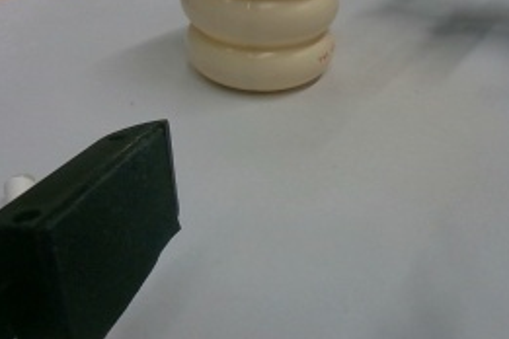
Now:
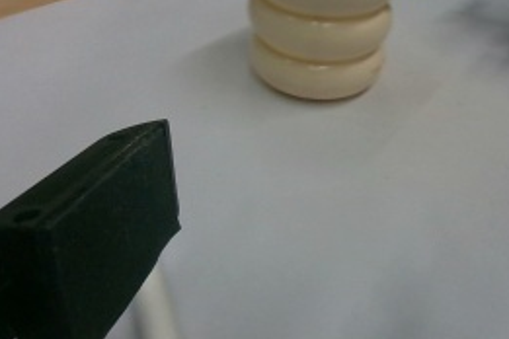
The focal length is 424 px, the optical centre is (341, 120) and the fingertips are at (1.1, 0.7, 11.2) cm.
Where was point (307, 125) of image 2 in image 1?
[249, 118]
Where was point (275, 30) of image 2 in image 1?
[212, 15]
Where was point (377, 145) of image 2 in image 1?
[325, 135]
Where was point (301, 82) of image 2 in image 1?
[242, 72]
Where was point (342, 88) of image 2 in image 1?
[287, 78]
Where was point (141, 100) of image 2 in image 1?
[62, 99]
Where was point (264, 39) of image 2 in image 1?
[200, 28]
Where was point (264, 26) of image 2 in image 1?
[199, 13]
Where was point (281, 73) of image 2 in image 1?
[221, 64]
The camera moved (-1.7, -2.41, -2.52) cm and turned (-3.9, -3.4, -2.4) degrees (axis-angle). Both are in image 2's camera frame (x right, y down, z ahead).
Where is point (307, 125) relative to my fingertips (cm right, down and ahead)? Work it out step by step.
In image 1: (249, 118)
Lens distortion: small
Corrected for the turn = (249, 118) rotated by (3.9, 3.4, 2.4) degrees = (276, 86)
Parallax in y = 86 - 125 = -39 px
Pixels from centre = 86 - 120 = -34 px
Depth = (focal length · move down - pixels from centre · move ahead) / parallax = (424 · (-2.41) - (-34) · (-2.52)) / (-39) = (-1021.84 - 85.68) / (-39) = -1107.52 / (-39) = 28.4 cm
Right of the camera = (x - centre x) · depth / focal length = (307 - 341) · 28.4 / 424 = -2.3 cm
Down from the camera = (y - centre y) · depth / focal length = (125 - 120) · 28.4 / 424 = 0.3 cm
Offset = (right, down, depth) - fingertips = (-2.3, 0.3, 28.4) - (1.1, 0.7, 11.2) = (-3.4, -0.4, 17.2) cm
Is that point where the fingertips would close? no
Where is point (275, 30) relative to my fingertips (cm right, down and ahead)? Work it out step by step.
In image 1: (212, 15)
Lens distortion: small
Corrected for the turn = (212, 15) rotated by (3.9, 3.4, 2.4) degrees = (242, -19)
Parallax in y = -19 - 30 = -49 px
Pixels from centre = -19 - 120 = -139 px
Depth = (focal length · move down - pixels from centre · move ahead) / parallax = (424 · (-2.41) - (-139) · (-2.52)) / (-49) = (-1021.84 - 350.28) / (-49) = -1372.12 / (-49) = 28.0 cm
Right of the camera = (x - centre x) · depth / focal length = (275 - 341) · 28.0 / 424 = -4.4 cm
Down from the camera = (y - centre y) · depth / focal length = (30 - 120) · 28.0 / 424 = -5.9 cm
Offset = (right, down, depth) - fingertips = (-4.4, -5.9, 28.0) - (1.1, 0.7, 11.2) = (-5.5, -6.6, 16.8) cm
Is that point where the fingertips would close? no
